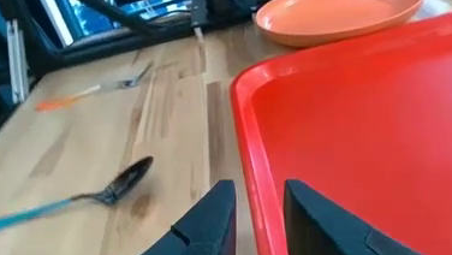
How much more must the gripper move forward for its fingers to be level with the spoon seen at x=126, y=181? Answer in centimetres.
The fingertips would draw even with the spoon seen at x=126, y=181 after a forward move of 22.8 cm.
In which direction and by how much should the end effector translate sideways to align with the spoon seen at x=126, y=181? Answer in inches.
The left/right displacement of the spoon seen at x=126, y=181 relative to the tool tip is 4.1 in left.
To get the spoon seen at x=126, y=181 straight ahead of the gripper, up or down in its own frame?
To aim directly at the spoon seen at x=126, y=181, the end effector must shift, in its own frame, down.
